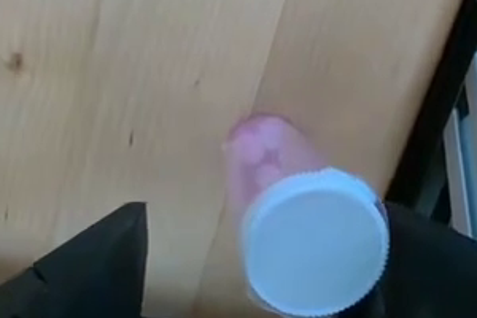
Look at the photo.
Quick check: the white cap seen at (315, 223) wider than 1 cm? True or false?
true
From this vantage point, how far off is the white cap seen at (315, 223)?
Looks like 9.2 cm.
